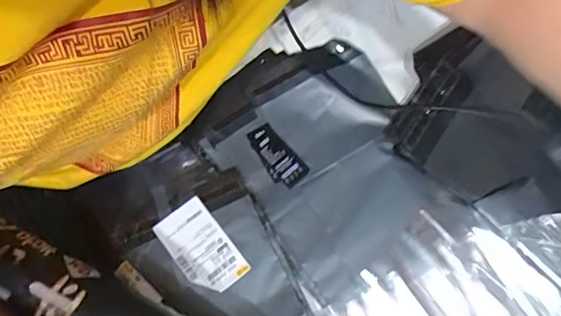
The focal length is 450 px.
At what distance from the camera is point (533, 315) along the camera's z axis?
63.1 cm

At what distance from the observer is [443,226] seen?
65.8 centimetres

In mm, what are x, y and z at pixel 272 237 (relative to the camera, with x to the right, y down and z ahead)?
(-11, 114, 642)

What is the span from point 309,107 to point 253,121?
91 mm

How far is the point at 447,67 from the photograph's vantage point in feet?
2.305

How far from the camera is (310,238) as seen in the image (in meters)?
0.658

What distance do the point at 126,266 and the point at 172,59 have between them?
0.398 meters

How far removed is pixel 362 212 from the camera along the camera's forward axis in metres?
0.669

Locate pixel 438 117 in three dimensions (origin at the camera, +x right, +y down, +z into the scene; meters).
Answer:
(0.237, -0.061, 0.675)

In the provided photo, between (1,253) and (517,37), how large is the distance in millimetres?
538

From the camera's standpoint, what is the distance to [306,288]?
64.2 cm

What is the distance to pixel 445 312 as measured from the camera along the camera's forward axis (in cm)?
62.2

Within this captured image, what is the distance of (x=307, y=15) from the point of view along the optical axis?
0.764 metres

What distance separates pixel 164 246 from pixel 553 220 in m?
0.517

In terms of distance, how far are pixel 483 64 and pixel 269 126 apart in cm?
36.4

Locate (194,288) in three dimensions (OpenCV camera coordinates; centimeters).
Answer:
(-11.7, 17.9, 61.8)

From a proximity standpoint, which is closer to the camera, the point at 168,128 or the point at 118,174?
the point at 168,128

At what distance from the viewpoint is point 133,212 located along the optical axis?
2.131 ft

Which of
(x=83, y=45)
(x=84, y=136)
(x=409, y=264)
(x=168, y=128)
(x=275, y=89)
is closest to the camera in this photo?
(x=83, y=45)

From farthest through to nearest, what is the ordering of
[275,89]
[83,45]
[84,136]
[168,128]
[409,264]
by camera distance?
1. [275,89]
2. [409,264]
3. [168,128]
4. [84,136]
5. [83,45]

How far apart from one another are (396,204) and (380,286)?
0.121 meters

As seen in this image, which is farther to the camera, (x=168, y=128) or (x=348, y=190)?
(x=348, y=190)
